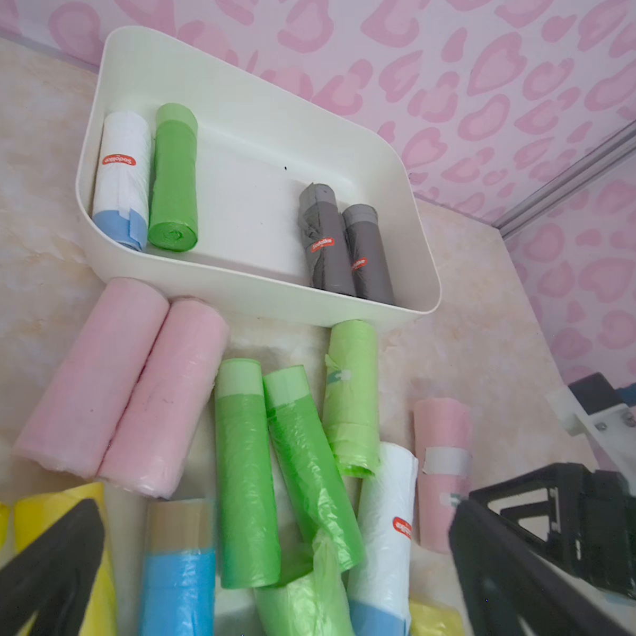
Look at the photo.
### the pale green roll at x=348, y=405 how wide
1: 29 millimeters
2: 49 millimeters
2

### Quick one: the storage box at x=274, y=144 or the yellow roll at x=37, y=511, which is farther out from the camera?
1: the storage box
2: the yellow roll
1

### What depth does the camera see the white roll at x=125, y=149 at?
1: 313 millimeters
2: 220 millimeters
1

